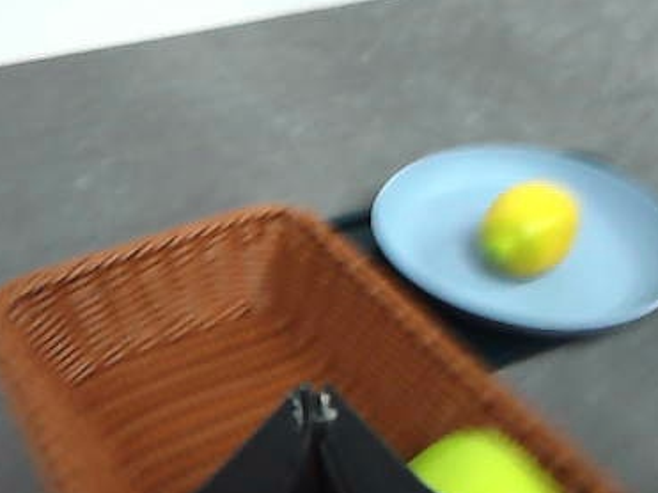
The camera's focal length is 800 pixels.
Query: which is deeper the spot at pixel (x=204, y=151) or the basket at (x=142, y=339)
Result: The spot at pixel (x=204, y=151).
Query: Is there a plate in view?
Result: Yep.
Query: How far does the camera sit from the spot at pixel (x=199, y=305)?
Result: 18.5 inches.
